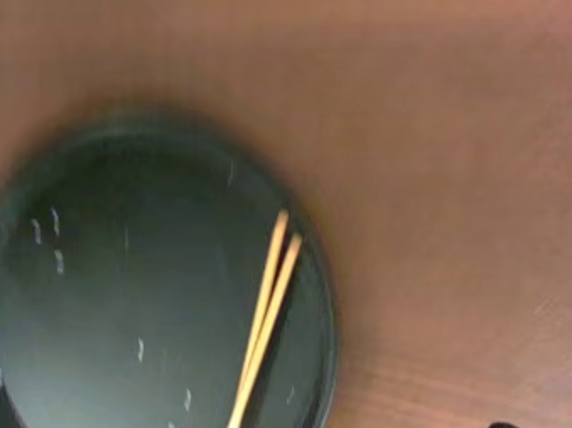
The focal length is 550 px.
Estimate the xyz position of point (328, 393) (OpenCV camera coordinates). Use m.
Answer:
(0.030, 0.131, 0.398)

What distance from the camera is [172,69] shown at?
0.461 metres

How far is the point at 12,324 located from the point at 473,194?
0.415 metres

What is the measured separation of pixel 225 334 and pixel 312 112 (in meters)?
0.186

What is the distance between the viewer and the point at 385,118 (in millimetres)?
413

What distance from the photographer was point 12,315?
1.604 feet

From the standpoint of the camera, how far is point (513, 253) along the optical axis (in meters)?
0.386

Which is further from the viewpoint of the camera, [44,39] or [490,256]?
[44,39]

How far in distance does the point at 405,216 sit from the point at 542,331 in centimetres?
11.4

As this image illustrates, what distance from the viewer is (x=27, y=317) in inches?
19.09

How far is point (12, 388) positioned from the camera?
1.593ft

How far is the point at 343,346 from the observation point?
410 millimetres

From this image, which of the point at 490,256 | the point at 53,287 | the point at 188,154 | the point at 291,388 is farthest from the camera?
the point at 53,287

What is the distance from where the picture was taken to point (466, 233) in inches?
15.50

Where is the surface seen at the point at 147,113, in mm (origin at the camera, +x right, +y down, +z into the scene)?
(-119, -86, 463)

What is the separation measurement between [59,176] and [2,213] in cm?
7.3

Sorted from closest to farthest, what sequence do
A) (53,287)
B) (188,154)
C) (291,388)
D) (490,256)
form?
(490,256) < (291,388) < (188,154) < (53,287)

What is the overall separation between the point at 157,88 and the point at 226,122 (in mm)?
72

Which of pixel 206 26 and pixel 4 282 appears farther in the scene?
pixel 4 282

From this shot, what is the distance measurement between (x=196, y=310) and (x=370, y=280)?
14.0 centimetres

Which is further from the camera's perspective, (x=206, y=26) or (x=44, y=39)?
(x=44, y=39)

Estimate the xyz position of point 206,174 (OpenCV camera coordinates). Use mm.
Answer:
(-65, -32, 443)

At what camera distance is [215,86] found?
0.450 m
